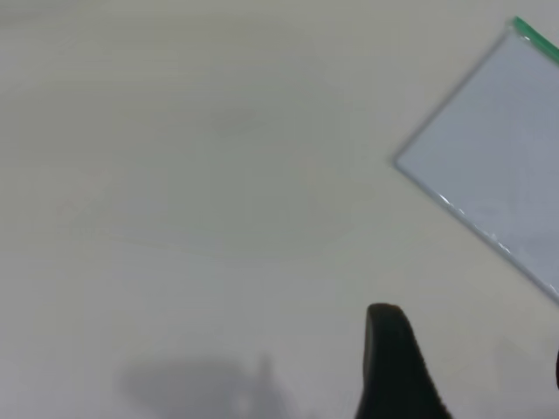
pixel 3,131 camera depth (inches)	19.8
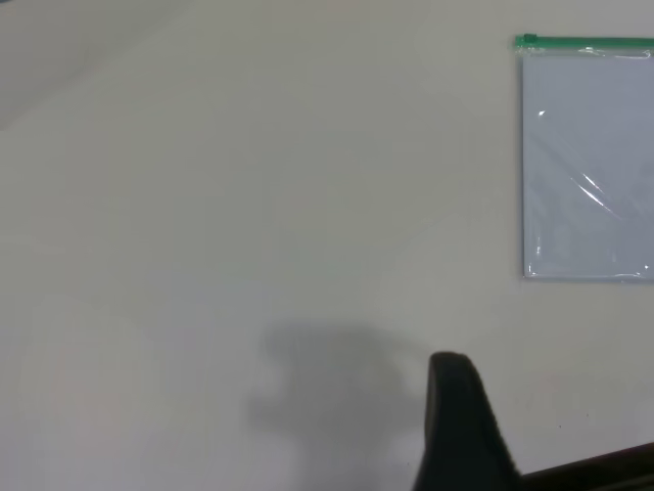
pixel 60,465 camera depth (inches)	23.1
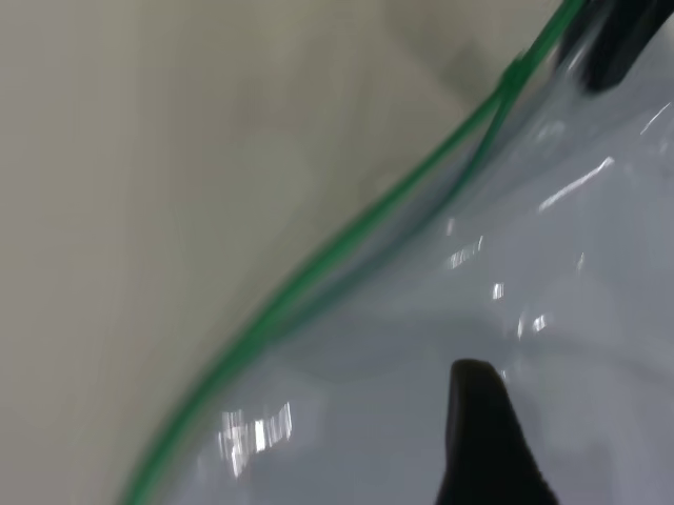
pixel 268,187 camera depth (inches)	11.6
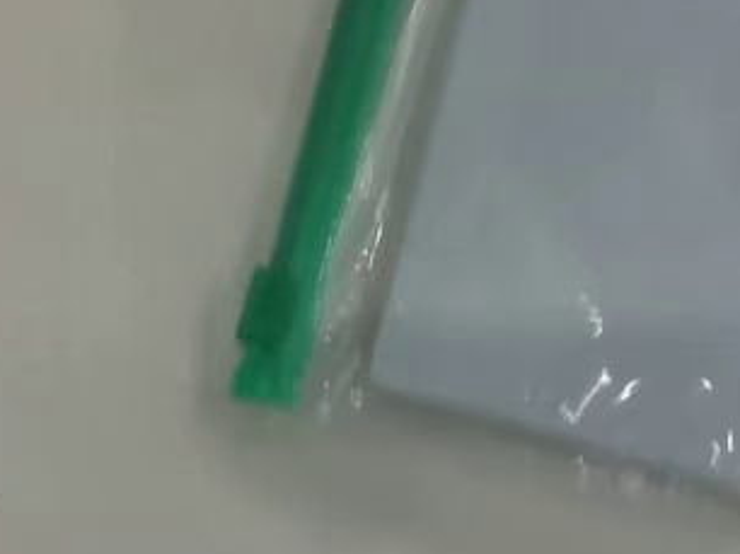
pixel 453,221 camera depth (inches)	9.1
